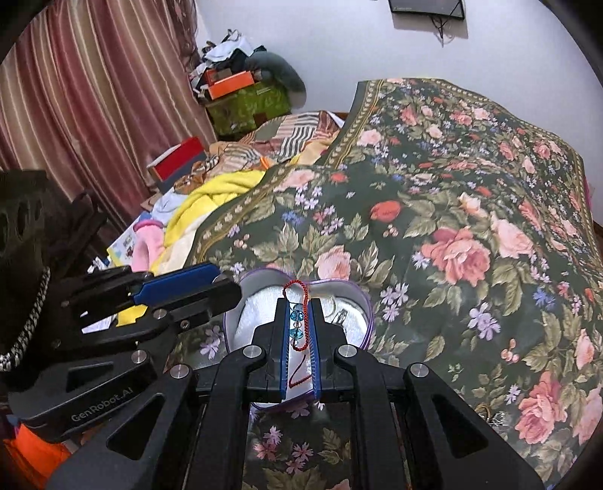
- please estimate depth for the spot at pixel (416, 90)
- 440 mm
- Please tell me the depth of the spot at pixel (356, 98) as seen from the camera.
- 497 mm
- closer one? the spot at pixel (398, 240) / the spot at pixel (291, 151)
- the spot at pixel (398, 240)
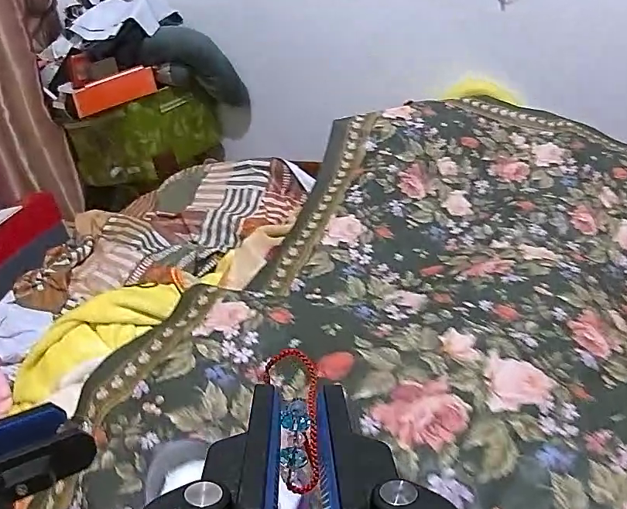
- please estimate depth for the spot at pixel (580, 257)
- 540 mm
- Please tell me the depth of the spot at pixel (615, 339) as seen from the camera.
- 384 mm
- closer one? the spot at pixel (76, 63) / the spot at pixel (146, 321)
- the spot at pixel (146, 321)
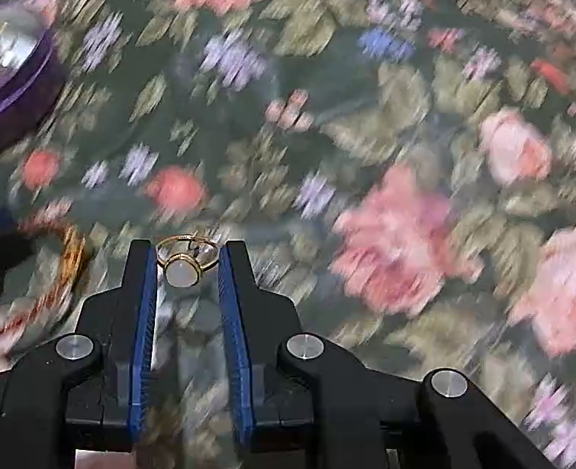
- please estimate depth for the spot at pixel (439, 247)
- 172 mm
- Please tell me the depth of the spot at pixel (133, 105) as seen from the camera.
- 196 mm
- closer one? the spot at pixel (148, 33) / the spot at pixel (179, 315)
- the spot at pixel (179, 315)
